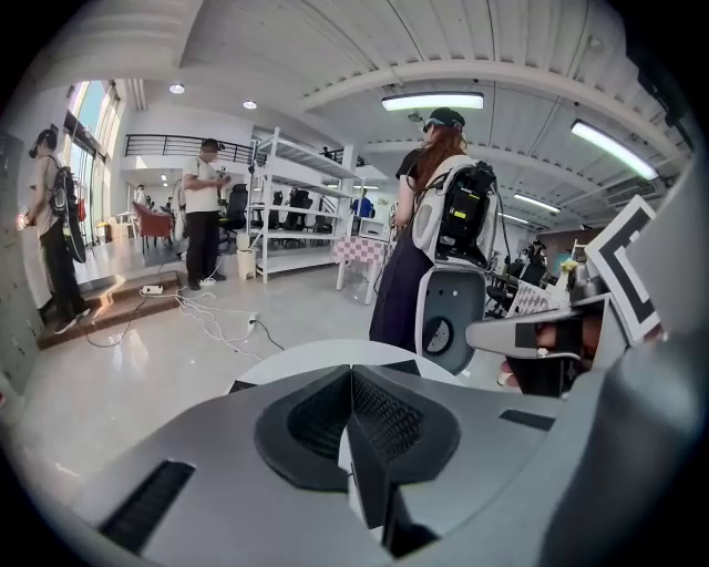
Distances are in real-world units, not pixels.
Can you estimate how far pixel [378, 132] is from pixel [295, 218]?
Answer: Roughly 8.1 ft.
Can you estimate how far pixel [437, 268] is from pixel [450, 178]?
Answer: Roughly 1.1 ft.
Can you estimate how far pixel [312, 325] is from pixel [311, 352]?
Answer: Roughly 4.0 ft.
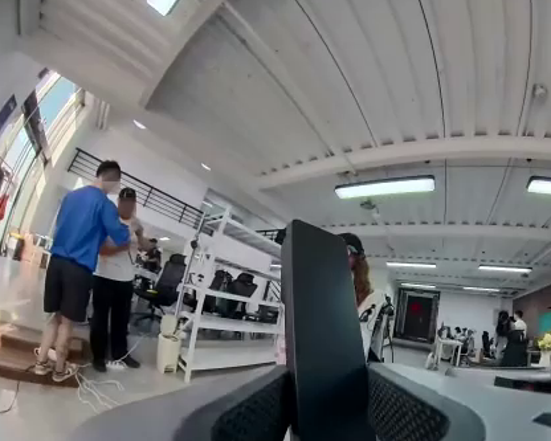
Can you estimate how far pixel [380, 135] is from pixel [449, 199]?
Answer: Roughly 4.9 ft.
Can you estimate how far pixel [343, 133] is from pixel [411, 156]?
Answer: Roughly 2.5 ft.
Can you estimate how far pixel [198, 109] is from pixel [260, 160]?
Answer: Roughly 3.5 ft.
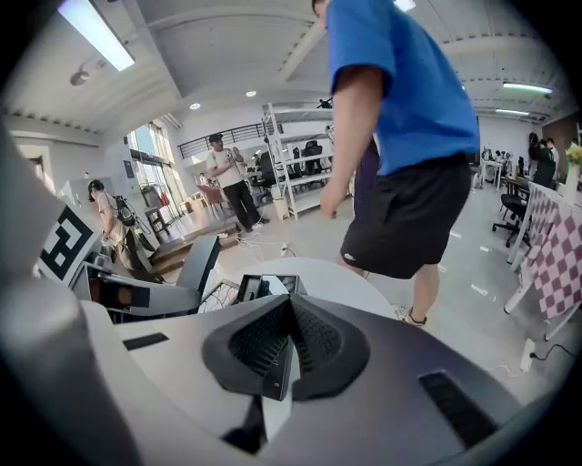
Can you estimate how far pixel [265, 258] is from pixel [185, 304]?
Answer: Roughly 5.1 ft.
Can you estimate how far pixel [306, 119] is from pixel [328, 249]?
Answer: Roughly 8.6 ft.
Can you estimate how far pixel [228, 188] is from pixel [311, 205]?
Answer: Roughly 4.8 ft.
